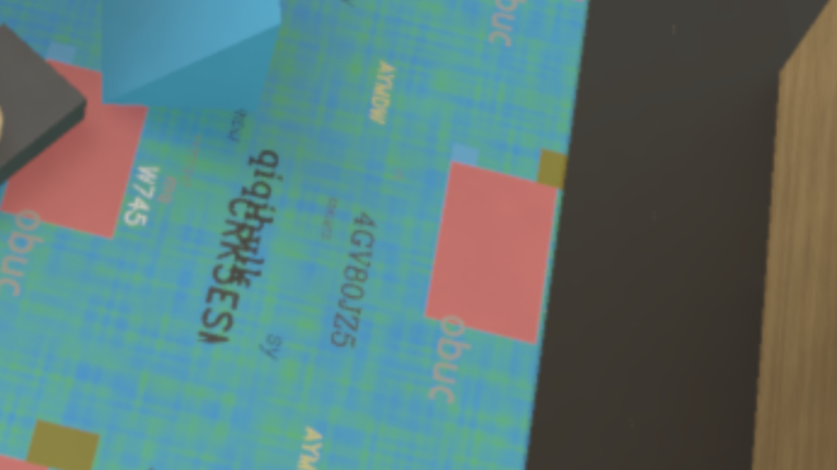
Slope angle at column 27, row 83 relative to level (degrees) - 0°
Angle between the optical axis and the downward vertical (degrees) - 31°
